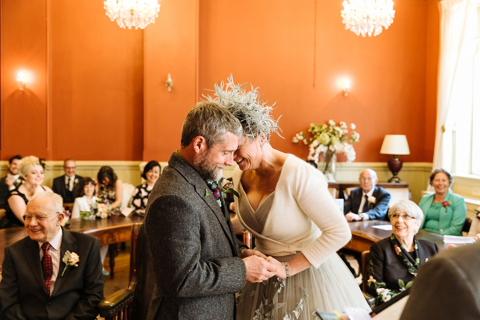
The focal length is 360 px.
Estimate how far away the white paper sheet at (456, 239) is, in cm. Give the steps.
Edges: (443, 238), (474, 241)
Physical size: about 25.3 cm
Apparent size = sqrt((474 - 443)^2 + (241 - 238)^2) = 31 px
Distance from the camera = focal length * physical size / apparent size = 360 * 25.3 / 31 = 293.8 cm
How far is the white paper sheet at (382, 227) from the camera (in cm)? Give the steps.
Edges: (371, 227), (392, 227)
Physical size: about 21.6 cm
Apparent size = 392 - 371 = 21 px
Distance from the camera = focal length * physical size / apparent size = 360 * 21.6 / 21 = 370.3 cm
